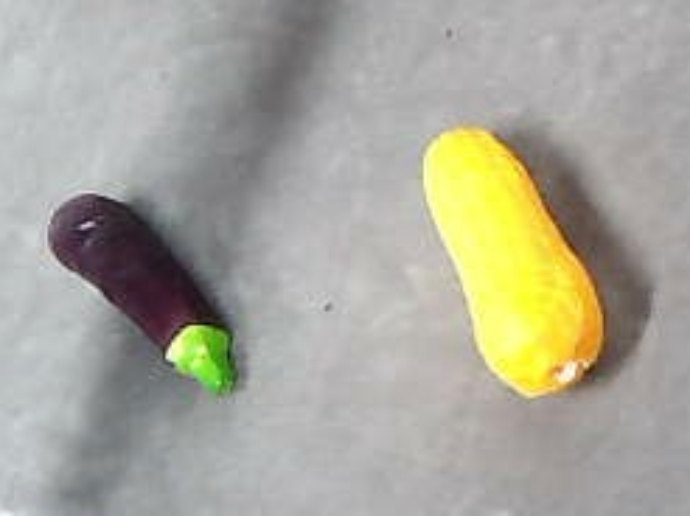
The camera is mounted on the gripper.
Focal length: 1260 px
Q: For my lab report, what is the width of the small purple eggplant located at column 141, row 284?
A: Probably around 4.0 centimeters.
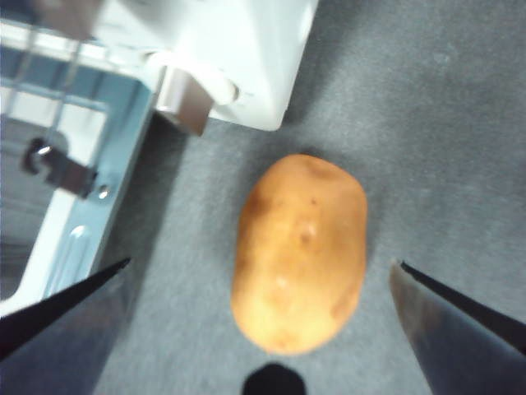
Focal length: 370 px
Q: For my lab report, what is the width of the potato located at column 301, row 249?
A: Probably around 6.1 centimeters.
